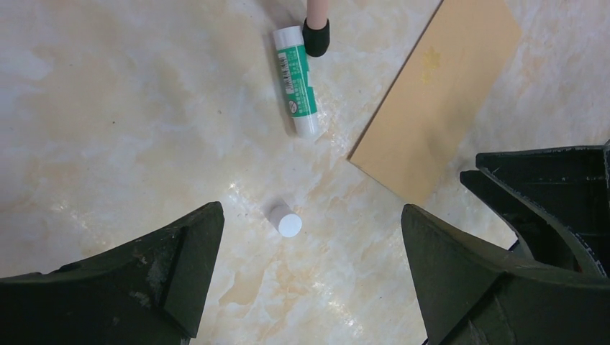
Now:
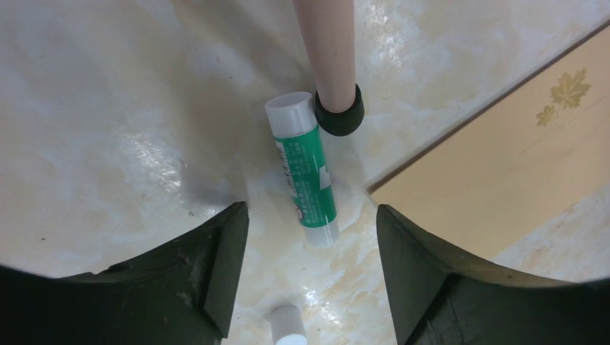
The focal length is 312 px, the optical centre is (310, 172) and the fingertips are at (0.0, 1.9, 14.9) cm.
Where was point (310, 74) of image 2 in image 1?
[297, 20]
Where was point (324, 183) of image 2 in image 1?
[310, 83]
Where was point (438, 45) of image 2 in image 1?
[365, 12]
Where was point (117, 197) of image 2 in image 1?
[171, 91]
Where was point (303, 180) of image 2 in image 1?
[298, 78]
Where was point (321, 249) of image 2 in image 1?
[305, 152]
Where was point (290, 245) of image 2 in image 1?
[285, 146]
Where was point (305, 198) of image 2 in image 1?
[299, 91]
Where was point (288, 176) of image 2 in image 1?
[288, 78]
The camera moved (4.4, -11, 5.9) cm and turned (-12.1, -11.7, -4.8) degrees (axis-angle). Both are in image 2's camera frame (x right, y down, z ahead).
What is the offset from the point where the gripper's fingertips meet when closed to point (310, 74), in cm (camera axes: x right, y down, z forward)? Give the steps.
In image 1: (297, 20)
Lens distortion: small
Corrected for the turn = (297, 20) rotated by (12.1, 11.7, 4.8) degrees = (382, -74)
Shift in y = -74 − 74 = -148 px
Pixels from centre = -74 − 172 = -246 px
Depth = (focal length × move down − pixels from centre × move ahead) / shift = (312 × (-11) − (-246) × 5.9) / (-148) = (-3432 − (-1451.4)) / (-148) = -1980.6 / (-148) = 13.4 cm
Right of the camera = (x − centre x) × depth / focal length = (310 − 310) × 13.4 / 312 = 0.0 cm
Down from the camera = (y − centre y) × depth / focal length = (74 − 172) × 13.4 / 312 = -4.2 cm
From the fingertips = (right, down, depth) − fingertips = (0.0, -4.2, 13.4) − (0.0, 1.9, 14.9) = (0.0, -6.1, -1.5) cm
Would closing now pinch that exact spot? no
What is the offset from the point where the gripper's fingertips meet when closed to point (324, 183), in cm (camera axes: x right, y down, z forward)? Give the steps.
In image 1: (310, 83)
Lens distortion: small
Corrected for the turn = (310, 83) rotated by (12.1, 11.7, 4.8) degrees = (389, 6)
Shift in y = 6 − 183 = -177 px
Pixels from centre = 6 − 172 = -166 px
Depth = (focal length × move down − pixels from centre × move ahead) / shift = (312 × (-11) − (-166) × 5.9) / (-177) = (-3432 − (-979.4)) / (-177) = -2452.6 / (-177) = 13.9 cm
Right of the camera = (x − centre x) × depth / focal length = (324 − 310) × 13.9 / 312 = 0.6 cm
Down from the camera = (y − centre y) × depth / focal length = (183 − 172) × 13.9 / 312 = 0.5 cm
From the fingertips = (right, down, depth) − fingertips = (0.6, 0.5, 13.9) − (0.0, 1.9, 14.9) = (0.6, -1.4, -1.0) cm
Would closing now pinch that exact spot? maybe
